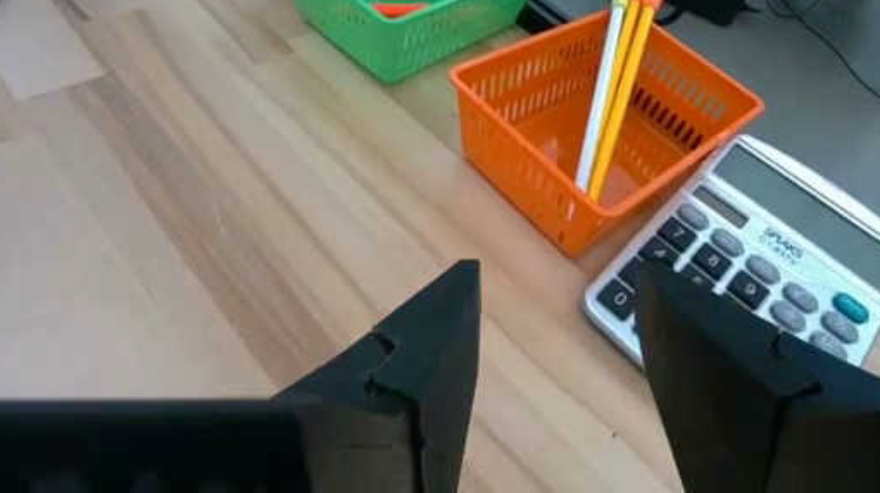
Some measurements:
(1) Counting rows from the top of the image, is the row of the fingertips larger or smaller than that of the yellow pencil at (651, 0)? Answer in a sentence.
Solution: The row number is larger for the fingertips.
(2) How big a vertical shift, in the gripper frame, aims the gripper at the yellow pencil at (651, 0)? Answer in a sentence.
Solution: The gripper's vertical error to the yellow pencil at (651, 0), expressed in its own frame, is 4 centimeters up.
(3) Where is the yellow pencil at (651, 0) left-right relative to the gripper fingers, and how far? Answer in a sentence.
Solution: The horizontal offset in the image from the tool tip to the yellow pencil at (651, 0) is 8 centimeters to the right.
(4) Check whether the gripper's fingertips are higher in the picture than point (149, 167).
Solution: No.
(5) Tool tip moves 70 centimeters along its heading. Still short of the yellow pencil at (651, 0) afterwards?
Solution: No
